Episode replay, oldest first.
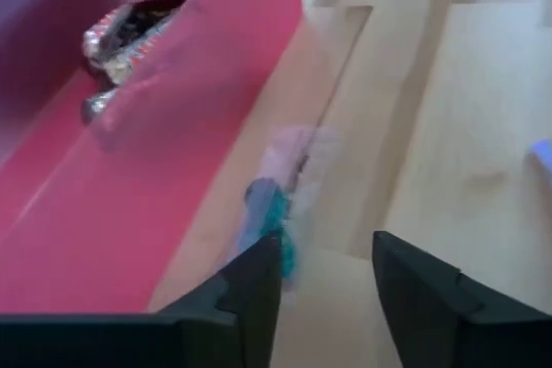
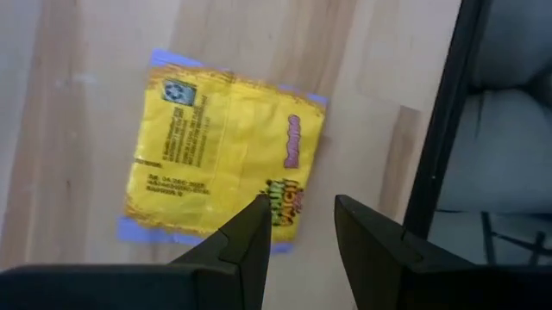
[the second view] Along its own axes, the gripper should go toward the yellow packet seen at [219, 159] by thirty-six millimetres left and thirteen millimetres up.
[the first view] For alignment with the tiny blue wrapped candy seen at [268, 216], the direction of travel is left.
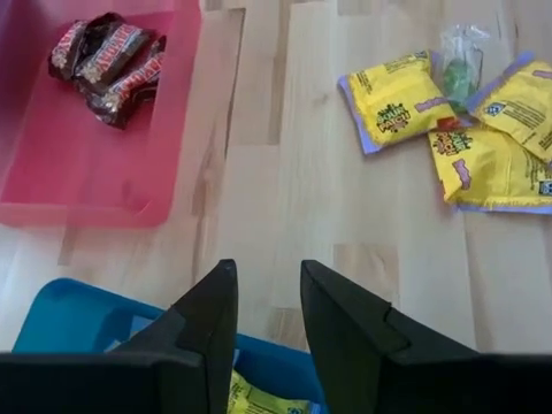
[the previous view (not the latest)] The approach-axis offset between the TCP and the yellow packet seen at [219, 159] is eighteen millimetres.
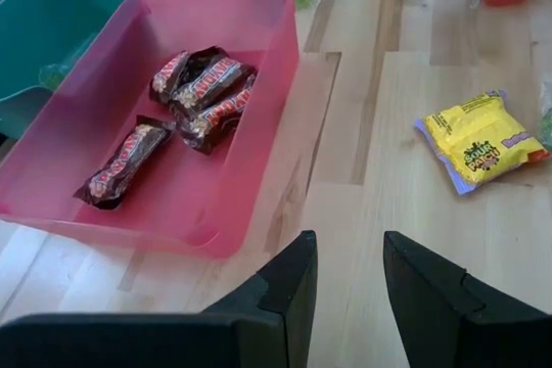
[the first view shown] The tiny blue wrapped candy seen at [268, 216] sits one hundred thirty-nine millimetres from the camera.
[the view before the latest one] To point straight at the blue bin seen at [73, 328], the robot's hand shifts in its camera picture down.
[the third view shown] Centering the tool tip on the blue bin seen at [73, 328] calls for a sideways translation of one hundred twenty millimetres left.
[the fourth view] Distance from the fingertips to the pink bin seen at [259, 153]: one hundred seventy-five millimetres.
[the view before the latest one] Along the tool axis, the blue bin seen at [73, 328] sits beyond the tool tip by one hundred eleven millimetres.
